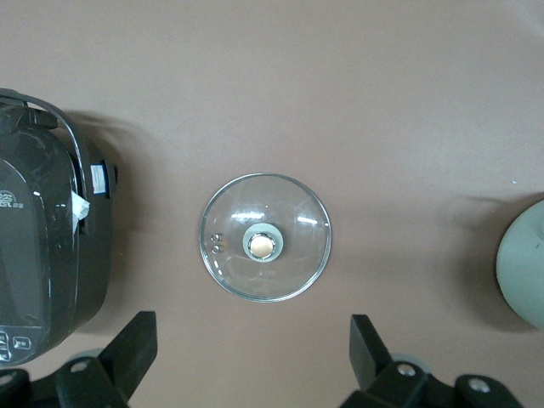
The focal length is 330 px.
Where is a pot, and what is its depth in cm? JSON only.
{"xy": [523, 263], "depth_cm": 51.4}
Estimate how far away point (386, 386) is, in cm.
9.7
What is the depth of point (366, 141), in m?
0.581
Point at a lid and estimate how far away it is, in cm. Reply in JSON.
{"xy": [294, 246], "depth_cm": 60.4}
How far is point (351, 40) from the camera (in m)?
0.563
